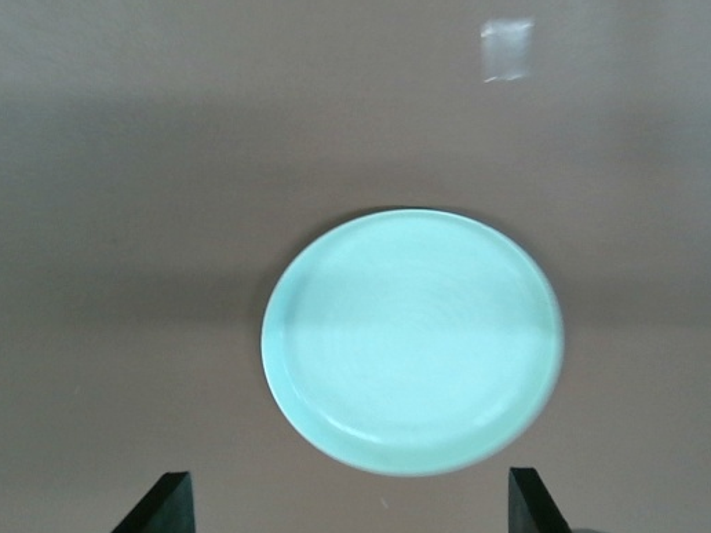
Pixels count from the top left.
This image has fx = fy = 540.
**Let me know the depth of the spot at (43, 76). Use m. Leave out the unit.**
0.301

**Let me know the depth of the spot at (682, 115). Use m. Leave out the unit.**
0.292

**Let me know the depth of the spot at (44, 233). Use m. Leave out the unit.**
0.331

